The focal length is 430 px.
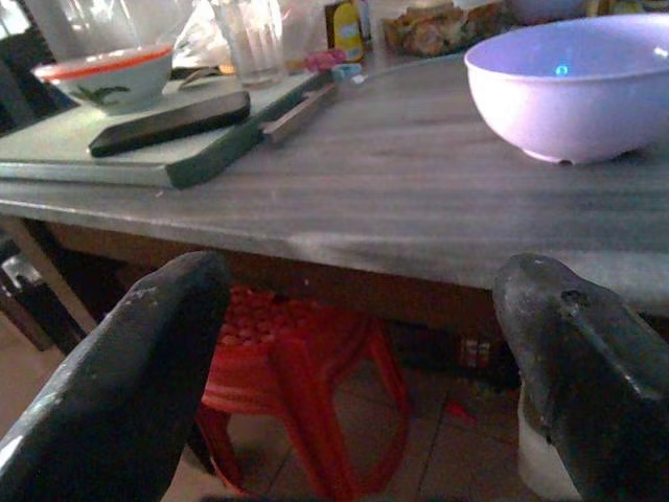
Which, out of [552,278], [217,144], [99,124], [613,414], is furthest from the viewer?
[99,124]

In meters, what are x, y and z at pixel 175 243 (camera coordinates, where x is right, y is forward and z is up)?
(-0.112, 0.293, 0.005)

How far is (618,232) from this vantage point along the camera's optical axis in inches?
7.40

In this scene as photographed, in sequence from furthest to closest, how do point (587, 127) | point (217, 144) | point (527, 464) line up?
point (527, 464) > point (217, 144) > point (587, 127)

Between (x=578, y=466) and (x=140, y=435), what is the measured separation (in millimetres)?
70

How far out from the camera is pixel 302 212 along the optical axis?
25.7 cm

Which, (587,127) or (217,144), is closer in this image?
(587,127)

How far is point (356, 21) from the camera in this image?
0.571 metres

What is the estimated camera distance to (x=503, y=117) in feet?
0.748

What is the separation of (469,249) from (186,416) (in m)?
0.154

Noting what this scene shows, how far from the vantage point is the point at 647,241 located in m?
0.181

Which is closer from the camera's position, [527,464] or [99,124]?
[99,124]

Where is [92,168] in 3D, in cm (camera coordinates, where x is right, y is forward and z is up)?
(-21.1, 36.3, 7.0)

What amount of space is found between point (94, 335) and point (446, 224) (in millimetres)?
182

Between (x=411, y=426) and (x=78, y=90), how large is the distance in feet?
2.655

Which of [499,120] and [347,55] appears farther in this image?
[347,55]

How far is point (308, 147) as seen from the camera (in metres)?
0.348

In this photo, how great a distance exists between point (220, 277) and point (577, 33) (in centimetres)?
30.6

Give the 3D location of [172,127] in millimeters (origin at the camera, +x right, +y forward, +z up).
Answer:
(-142, 363, 106)

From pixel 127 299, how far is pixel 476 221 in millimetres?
180

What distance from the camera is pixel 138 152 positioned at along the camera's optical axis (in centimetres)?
35.8

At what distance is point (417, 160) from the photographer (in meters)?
0.286

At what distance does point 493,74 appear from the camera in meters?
0.211
